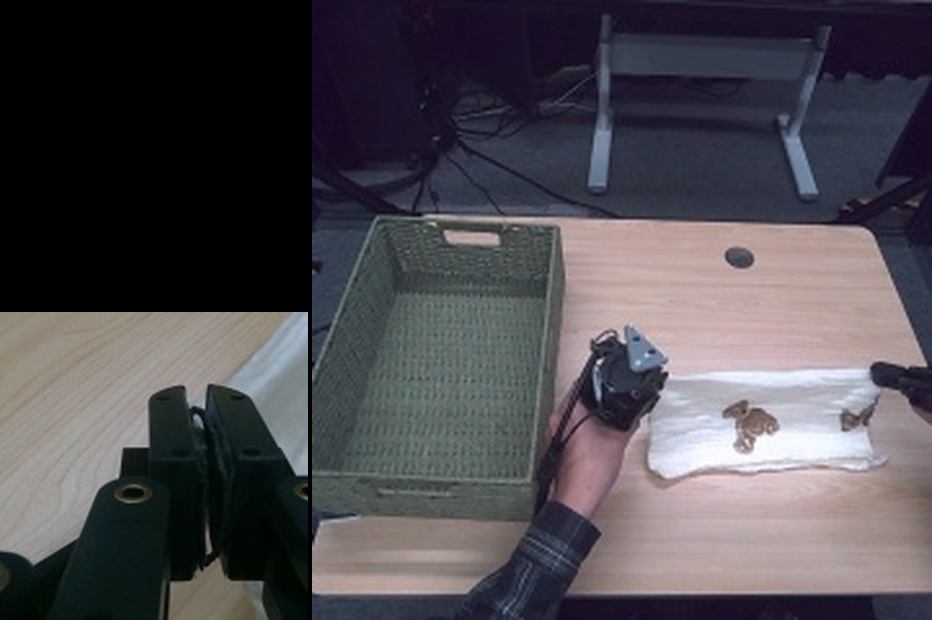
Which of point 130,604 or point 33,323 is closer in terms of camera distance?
point 130,604

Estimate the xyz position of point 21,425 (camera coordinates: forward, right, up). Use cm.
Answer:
(21.8, -6.5, 2.0)

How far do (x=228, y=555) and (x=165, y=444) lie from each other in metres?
0.024

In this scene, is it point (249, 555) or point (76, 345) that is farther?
point (76, 345)

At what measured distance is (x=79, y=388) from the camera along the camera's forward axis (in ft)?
0.745

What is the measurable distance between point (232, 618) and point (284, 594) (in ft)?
0.330

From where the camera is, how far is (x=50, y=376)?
0.231 metres

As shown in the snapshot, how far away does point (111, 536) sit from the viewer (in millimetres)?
66

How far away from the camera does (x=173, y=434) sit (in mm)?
86

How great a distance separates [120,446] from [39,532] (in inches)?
2.06

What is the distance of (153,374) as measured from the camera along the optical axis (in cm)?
22.9

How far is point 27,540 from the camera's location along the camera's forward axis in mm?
191

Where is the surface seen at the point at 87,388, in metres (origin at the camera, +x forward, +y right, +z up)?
(0.227, -0.034, 0.040)

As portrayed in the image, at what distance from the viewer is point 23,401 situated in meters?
0.225

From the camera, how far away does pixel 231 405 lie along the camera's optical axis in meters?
0.093

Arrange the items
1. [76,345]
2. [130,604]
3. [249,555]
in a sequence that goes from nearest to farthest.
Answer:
[130,604], [249,555], [76,345]

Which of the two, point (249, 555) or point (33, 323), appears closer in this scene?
point (249, 555)

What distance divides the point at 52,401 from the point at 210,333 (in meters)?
0.093

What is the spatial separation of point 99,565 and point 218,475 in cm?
3.6

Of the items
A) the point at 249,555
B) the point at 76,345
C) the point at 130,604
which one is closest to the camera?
the point at 130,604

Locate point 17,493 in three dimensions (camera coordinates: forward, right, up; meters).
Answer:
(0.202, -0.061, -0.012)

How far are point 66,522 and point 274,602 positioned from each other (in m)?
0.129

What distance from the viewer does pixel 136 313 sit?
249 mm
